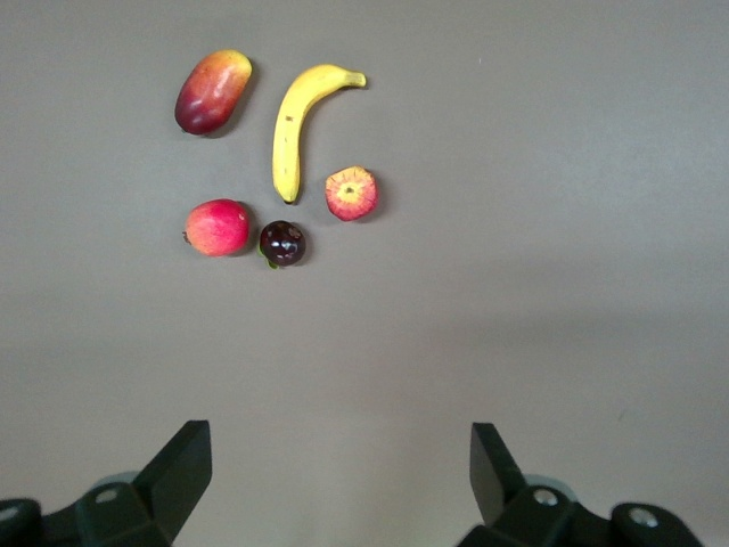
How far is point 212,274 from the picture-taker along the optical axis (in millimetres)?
629

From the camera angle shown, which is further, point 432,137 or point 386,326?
point 386,326

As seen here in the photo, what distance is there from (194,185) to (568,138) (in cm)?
51.1

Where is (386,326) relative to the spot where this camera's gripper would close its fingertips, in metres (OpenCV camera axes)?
(0.036, 0.006, 0.461)

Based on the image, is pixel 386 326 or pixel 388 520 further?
pixel 388 520

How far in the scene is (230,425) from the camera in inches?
26.00

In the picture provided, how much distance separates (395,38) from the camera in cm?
57.4

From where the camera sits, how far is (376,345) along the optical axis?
0.630 metres

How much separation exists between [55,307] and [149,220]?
19.9cm

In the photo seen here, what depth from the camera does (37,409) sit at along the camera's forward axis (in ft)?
2.201

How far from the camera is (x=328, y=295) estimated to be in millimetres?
624

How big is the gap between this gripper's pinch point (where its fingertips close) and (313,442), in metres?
0.530

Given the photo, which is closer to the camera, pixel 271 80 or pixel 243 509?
pixel 271 80

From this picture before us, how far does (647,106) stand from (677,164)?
0.281 feet

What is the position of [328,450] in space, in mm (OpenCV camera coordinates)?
(-59, 257, 657)

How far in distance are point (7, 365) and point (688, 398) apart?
3.273 feet

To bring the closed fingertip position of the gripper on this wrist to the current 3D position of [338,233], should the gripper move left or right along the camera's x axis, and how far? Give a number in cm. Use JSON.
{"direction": "left", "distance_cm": 3.0}

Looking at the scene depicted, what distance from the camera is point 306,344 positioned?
25.04 inches

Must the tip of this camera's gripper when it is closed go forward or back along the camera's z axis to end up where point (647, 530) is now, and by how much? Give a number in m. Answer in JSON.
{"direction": "back", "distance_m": 0.073}

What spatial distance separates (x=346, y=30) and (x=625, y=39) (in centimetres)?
35.8

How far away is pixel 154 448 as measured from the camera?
0.672 m

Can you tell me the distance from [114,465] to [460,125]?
0.720 m

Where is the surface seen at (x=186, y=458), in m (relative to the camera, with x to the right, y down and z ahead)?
(-0.054, 0.054, 0.130)

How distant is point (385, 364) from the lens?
0.633 meters

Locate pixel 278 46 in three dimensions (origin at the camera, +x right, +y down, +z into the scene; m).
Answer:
(-0.119, -0.309, 0.584)
